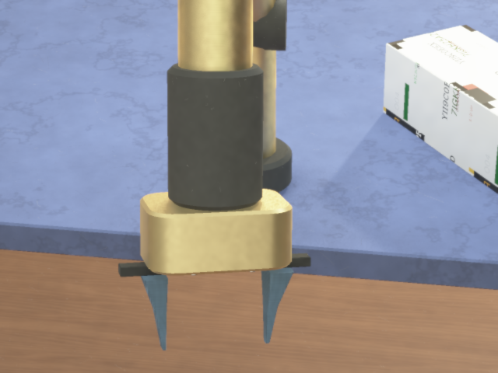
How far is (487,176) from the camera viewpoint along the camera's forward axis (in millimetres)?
1416

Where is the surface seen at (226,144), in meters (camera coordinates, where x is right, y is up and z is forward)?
(-0.013, 0.024, 0.842)

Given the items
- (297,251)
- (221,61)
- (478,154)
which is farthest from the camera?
(478,154)

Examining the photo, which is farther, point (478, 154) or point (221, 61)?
point (478, 154)

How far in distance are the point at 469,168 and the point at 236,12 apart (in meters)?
0.65

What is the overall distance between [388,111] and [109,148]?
0.958 ft

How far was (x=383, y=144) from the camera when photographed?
149.7cm

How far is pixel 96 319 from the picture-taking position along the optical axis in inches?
97.84

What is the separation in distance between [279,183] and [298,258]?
514mm

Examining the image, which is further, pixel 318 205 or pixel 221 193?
pixel 318 205

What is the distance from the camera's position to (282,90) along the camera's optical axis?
1.61m

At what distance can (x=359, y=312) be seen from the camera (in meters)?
2.50

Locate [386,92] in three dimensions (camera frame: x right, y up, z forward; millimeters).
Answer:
(142, 97, 1544)

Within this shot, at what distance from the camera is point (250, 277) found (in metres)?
2.60

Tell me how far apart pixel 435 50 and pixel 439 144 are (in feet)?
0.33

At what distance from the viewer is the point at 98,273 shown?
8.556 feet

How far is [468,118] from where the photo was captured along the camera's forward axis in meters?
1.42

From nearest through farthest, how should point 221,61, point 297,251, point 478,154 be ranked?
point 221,61, point 297,251, point 478,154

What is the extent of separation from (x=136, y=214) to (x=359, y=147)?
0.824ft

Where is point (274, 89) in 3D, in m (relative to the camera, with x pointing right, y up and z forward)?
(0.023, 0.089, 1.376)

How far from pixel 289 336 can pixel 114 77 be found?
906mm

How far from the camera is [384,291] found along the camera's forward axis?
2.56 metres
